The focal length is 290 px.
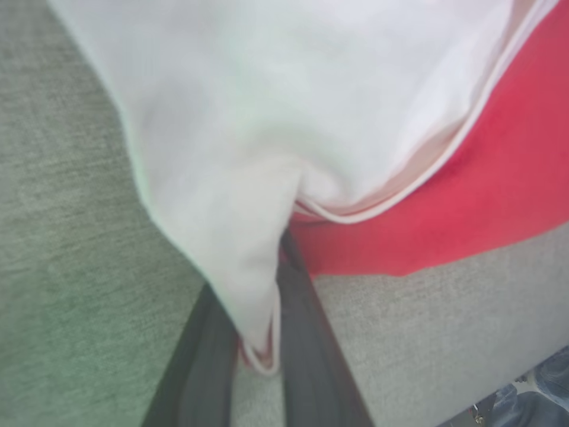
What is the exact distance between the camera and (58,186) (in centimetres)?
7.4

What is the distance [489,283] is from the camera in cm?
13.7

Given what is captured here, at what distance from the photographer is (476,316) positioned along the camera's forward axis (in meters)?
0.141

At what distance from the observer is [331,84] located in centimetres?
8.1

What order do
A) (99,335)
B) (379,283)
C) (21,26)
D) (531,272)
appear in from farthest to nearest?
(531,272) → (379,283) → (99,335) → (21,26)

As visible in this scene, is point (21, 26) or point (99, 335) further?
point (99, 335)

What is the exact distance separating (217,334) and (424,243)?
0.084 metres

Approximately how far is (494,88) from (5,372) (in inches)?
7.02

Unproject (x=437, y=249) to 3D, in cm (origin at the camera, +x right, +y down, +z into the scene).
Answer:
(5.9, 1.4, 11.5)

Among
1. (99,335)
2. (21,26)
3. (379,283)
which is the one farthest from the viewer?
(379,283)

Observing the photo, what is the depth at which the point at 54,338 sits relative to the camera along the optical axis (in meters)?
0.082

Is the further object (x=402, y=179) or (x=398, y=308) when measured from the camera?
(x=398, y=308)

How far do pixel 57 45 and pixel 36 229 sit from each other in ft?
0.158

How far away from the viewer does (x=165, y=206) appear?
3.17 inches

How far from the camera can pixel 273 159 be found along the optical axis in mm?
82

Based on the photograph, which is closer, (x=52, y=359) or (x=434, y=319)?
(x=52, y=359)

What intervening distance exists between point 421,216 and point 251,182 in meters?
0.064

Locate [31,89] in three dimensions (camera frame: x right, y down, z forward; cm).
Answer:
(-6.3, -3.1, 6.7)

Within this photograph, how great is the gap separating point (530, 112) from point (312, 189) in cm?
9.0

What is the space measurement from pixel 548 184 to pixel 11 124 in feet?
0.608

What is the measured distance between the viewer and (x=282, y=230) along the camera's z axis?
0.283ft

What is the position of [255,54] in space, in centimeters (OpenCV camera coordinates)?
(-0.8, -4.1, 7.3)

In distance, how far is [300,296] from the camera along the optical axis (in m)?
0.071
